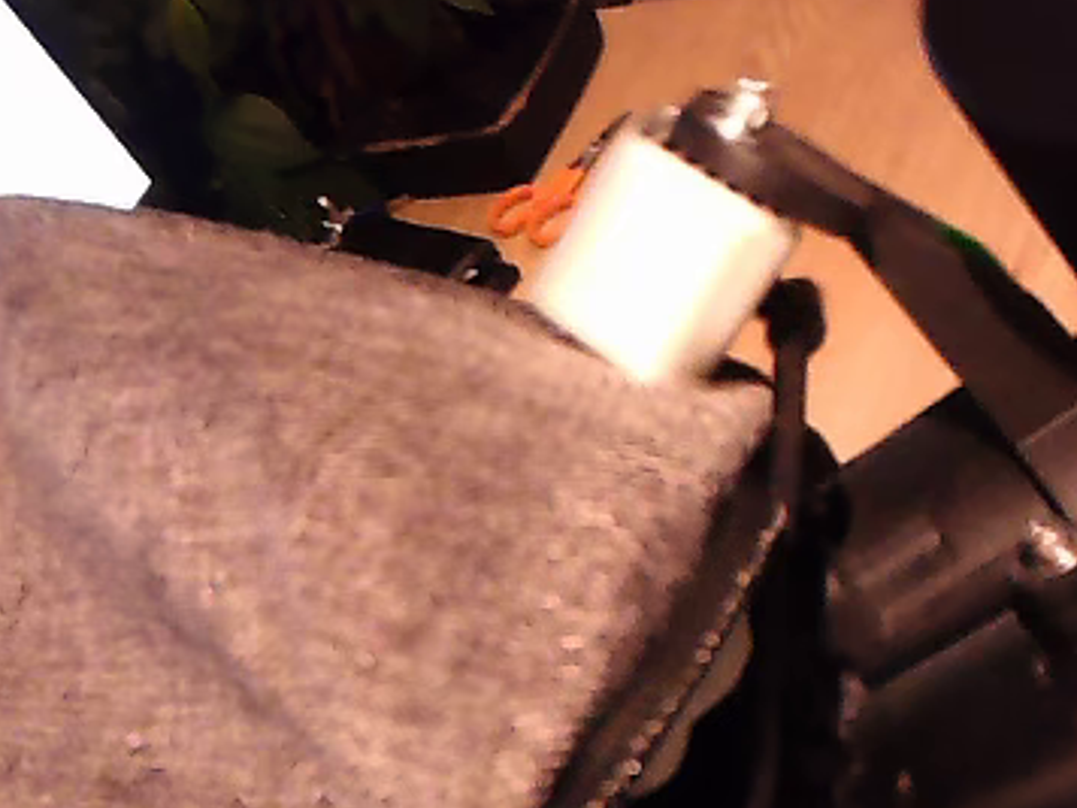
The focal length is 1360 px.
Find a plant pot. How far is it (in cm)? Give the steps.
Pixel: (470, 131)
Opposite edges: (459, 65), (552, 144)
Size in the image = √((552 - 459)² + (144 - 65)²) = 122 px
True size ≈ 6.8 cm
Depth = focal length · true size / size in the image = 1360 · 6.8 / 122 = 75.8 cm
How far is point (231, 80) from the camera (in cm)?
70.8
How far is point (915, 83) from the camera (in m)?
0.62
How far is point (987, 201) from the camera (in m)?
0.56
